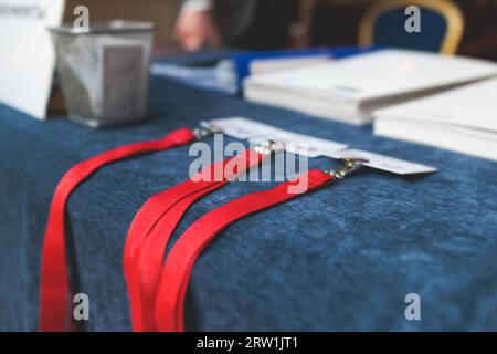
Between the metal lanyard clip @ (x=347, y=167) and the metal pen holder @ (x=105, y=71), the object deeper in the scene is the metal pen holder.
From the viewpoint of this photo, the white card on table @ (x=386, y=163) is 65.6 cm away.
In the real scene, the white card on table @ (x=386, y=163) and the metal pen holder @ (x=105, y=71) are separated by 28.2 cm, point to point.
